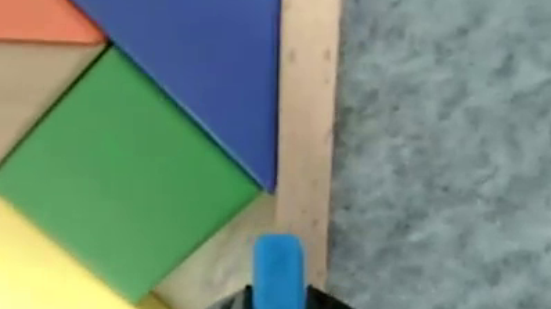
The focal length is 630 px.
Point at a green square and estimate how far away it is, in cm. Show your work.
Position in the image: (115, 175)
Edge pixels: (49, 113), (193, 249)
Span in the image = √((193 - 49)² + (249 - 113)²) = 198 px
Real span ≈ 3.4 cm
Distance from the camera = focal length × real span / span in the image = 630 × 3.4 / 198 = 10.8 cm
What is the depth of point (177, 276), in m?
0.129
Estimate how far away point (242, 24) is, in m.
0.102
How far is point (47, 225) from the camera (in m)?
0.115
